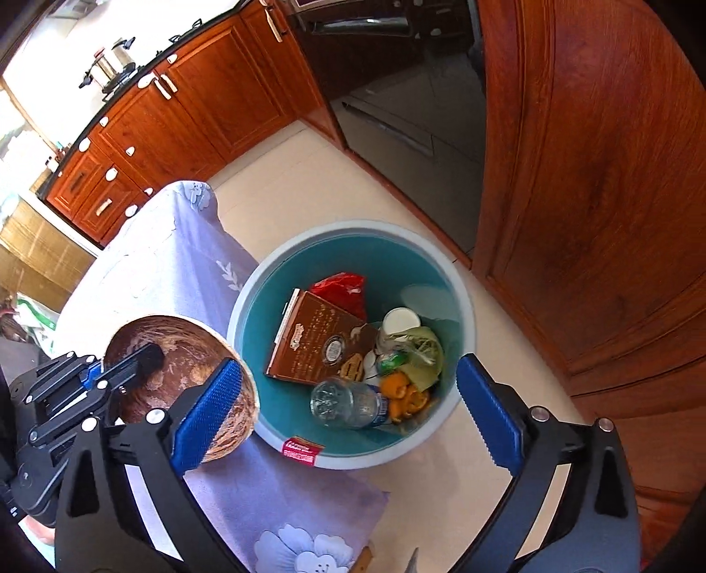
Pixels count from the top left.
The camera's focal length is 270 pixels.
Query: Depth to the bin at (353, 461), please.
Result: It's about 176 mm away.
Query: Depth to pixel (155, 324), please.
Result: It's about 126 mm away.
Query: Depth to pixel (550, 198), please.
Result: It's about 236 mm away.
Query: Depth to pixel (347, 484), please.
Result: It's about 316 mm away.
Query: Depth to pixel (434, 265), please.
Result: It's about 238 mm away.
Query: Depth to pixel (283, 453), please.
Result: It's about 189 mm away.
